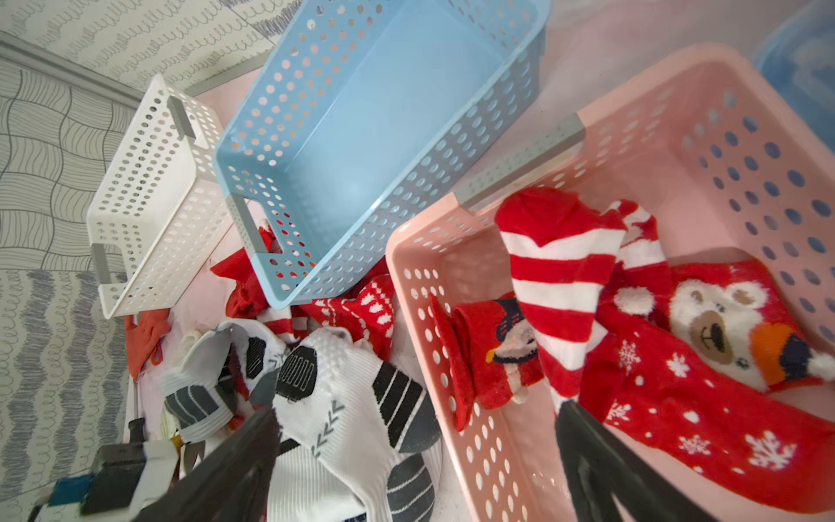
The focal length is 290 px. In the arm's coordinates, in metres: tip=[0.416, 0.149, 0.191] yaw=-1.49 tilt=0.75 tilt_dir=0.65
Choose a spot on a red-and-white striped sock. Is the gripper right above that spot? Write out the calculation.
Red-and-white striped sock: pixel (561, 240)
Going straight down, the gripper lands at: (494, 359)
Offset right in the image ≈ 0.046 m
Offset up in the image ≈ 0.071 m
Image right, in the arm's axes = (cos(yaw), sin(yaw)) = (cos(-1.49), sin(-1.49)) = (0.081, -0.997)
Image up, in the arm's axes = (-sin(yaw), cos(yaw)) = (0.997, 0.081)
Move = offset right × image right + offset up × image up = 0.046 × (0.081, -0.997) + 0.071 × (0.997, 0.081) = (0.075, -0.040) m
Target = tip + move = (0.416, 0.149) + (0.075, -0.040) = (0.491, 0.109) m
Distance to move = √(0.075² + (-0.040)²) = 0.085 m
Lined up (within 0.02 m)? 0.085 ≥ 0.02, so no
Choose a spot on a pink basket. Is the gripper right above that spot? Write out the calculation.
Pink basket: pixel (694, 142)
Going straight down, the gripper lands at: (494, 359)
Offset right in the image ≈ 0.124 m
Offset up in the image ≈ 0.128 m
Image right, in the arm's axes = (cos(yaw), sin(yaw)) = (cos(-1.49), sin(-1.49)) = (0.081, -0.997)
Image up, in the arm's axes = (-sin(yaw), cos(yaw)) = (0.997, 0.081)
Move = offset right × image right + offset up × image up = 0.124 × (0.081, -0.997) + 0.128 × (0.997, 0.081) = (0.138, -0.113) m
Target = tip + move = (0.416, 0.149) + (0.138, -0.113) = (0.554, 0.036) m
Distance to move = √(0.138² + (-0.113)²) = 0.178 m
Lined up (within 0.02 m)? 0.178 ≥ 0.02, so no
